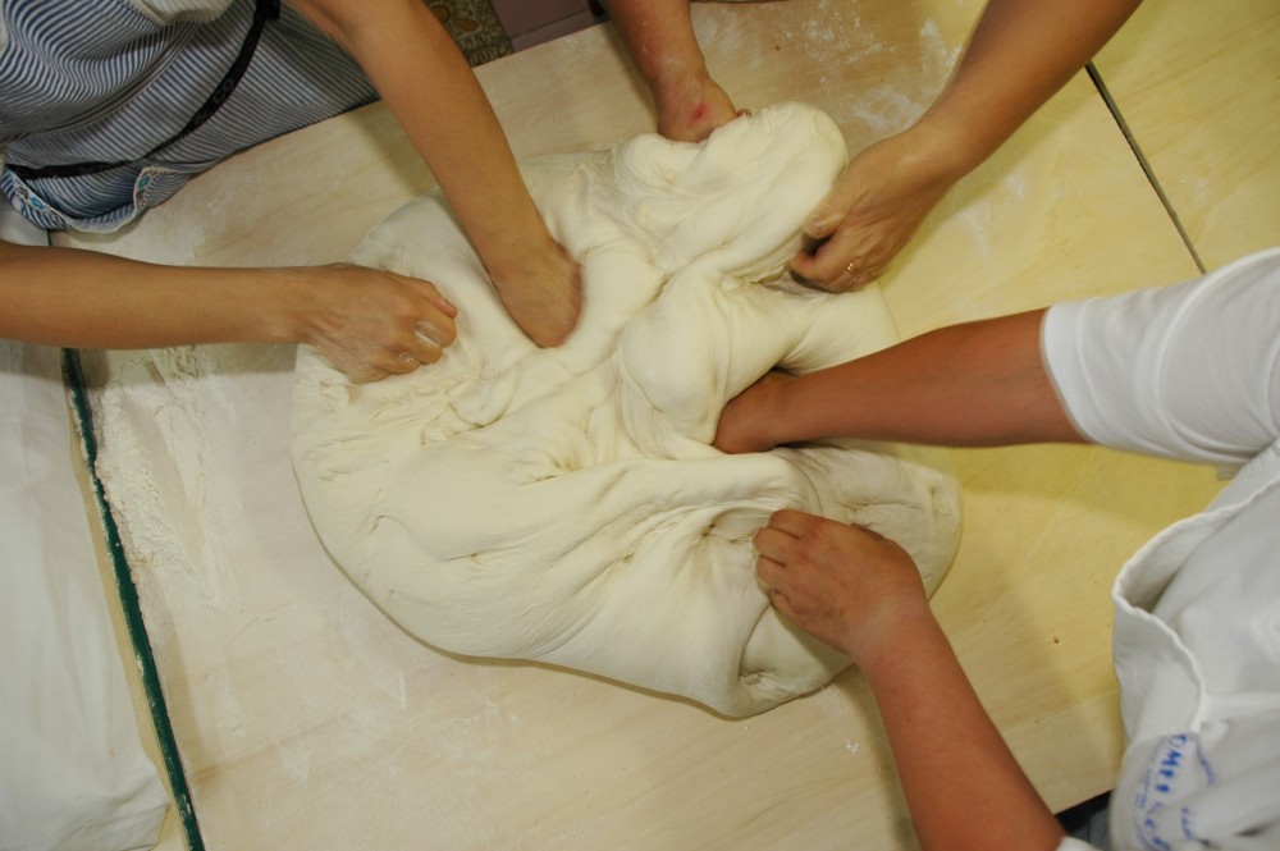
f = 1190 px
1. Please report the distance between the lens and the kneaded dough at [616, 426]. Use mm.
Close to 703 mm.
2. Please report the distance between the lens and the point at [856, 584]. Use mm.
Close to 649 mm.
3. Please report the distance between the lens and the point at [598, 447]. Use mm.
Close to 702 mm.
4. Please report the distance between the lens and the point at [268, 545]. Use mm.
Close to 789 mm.
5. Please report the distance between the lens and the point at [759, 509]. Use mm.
Close to 697 mm.
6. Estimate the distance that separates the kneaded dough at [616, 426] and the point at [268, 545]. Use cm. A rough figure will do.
Roughly 26 cm in a straight line.
